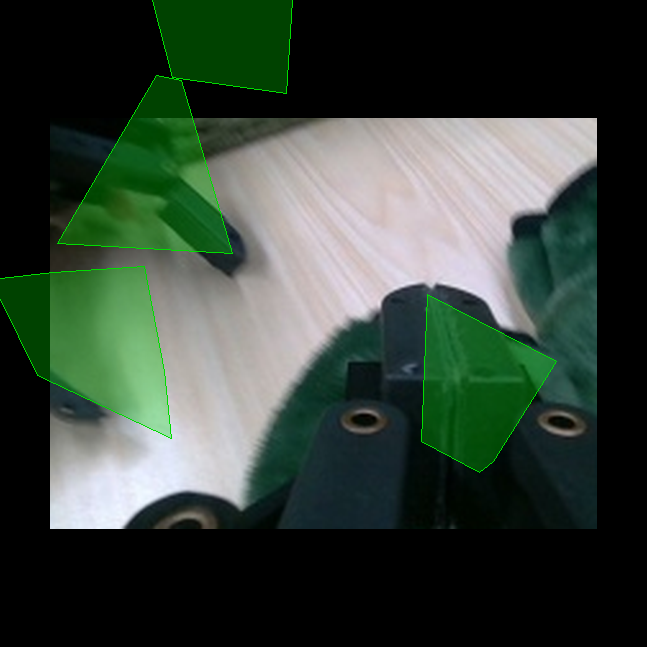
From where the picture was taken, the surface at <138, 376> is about 23 cm away.
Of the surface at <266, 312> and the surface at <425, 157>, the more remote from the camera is the surface at <425, 157>.
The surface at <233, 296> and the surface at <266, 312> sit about 2 cm from each other.
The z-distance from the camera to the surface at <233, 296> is 24 cm.
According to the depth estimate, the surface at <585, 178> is 19 cm from the camera.
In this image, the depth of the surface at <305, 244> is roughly 25 cm.
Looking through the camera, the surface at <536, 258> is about 20 cm away.
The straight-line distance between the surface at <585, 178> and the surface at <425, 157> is 10 cm.
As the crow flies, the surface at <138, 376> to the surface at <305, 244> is 9 cm.
